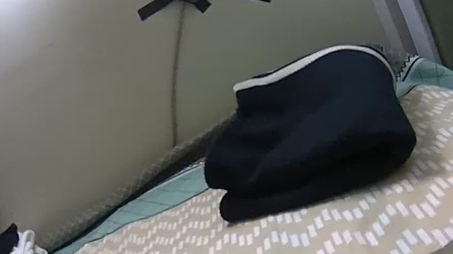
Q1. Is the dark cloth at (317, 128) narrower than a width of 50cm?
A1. yes

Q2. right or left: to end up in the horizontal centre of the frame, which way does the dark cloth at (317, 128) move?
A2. left

